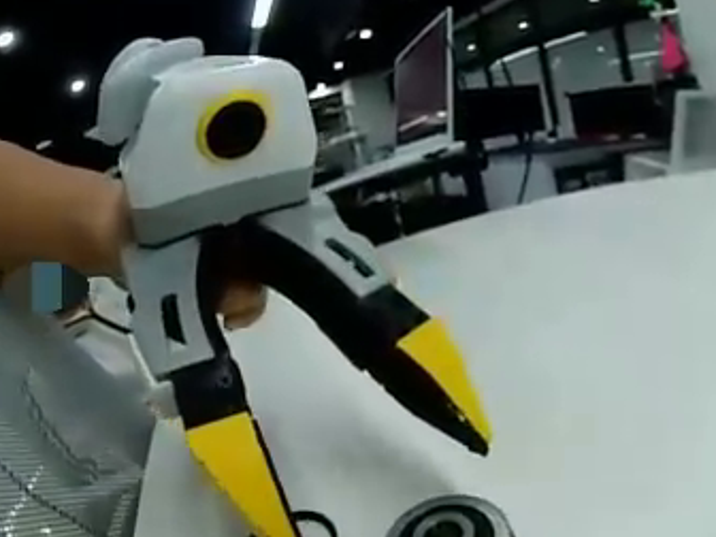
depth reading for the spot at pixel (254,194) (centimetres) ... 17.9
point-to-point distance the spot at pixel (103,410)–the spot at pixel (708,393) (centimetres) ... 40.4
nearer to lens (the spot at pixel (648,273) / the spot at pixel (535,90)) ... spot at pixel (648,273)
